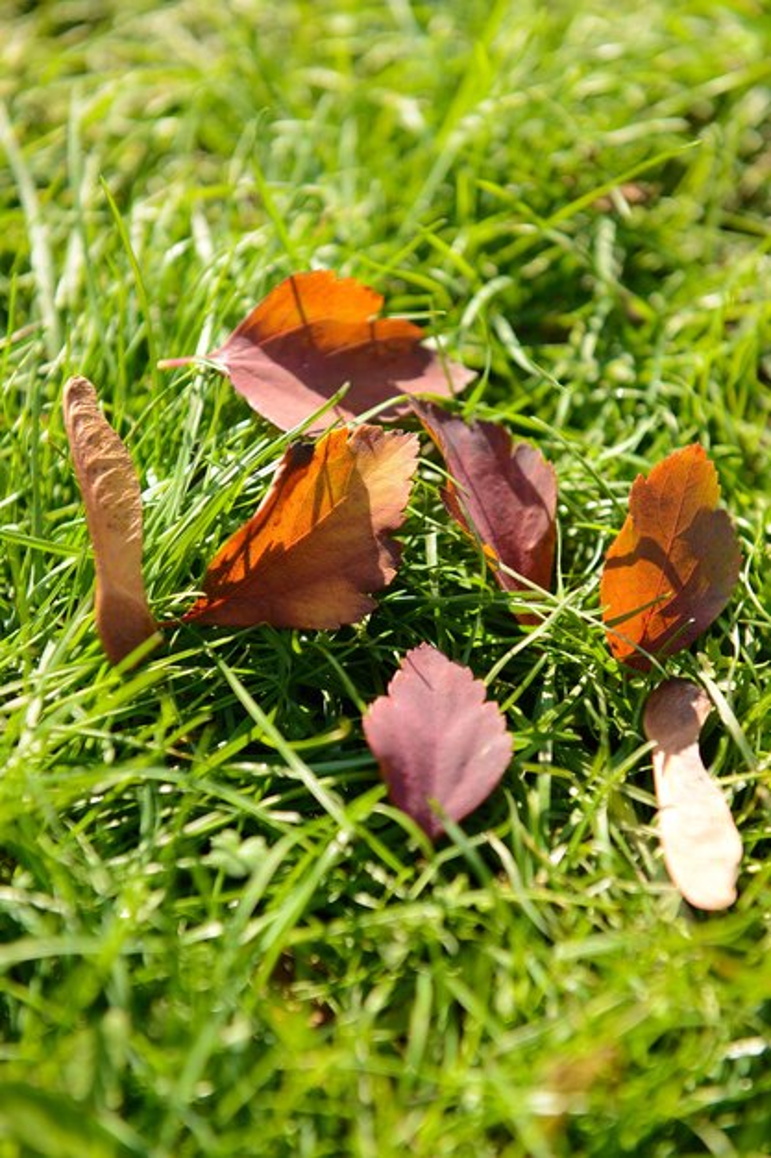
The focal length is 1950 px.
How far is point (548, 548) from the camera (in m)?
0.25
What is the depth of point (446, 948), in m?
0.22
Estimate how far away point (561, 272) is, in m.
0.31
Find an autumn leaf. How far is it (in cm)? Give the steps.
Position in the image: (328, 352)
Edges: (165, 359), (472, 374)
Apparent size = sqrt((472 - 165)^2 + (374 - 359)^2) = 307 px
True size: about 4.2 cm
Distance from the camera = focal length * true size / apparent size = 1950 * 4.2 / 307 = 26.7 cm
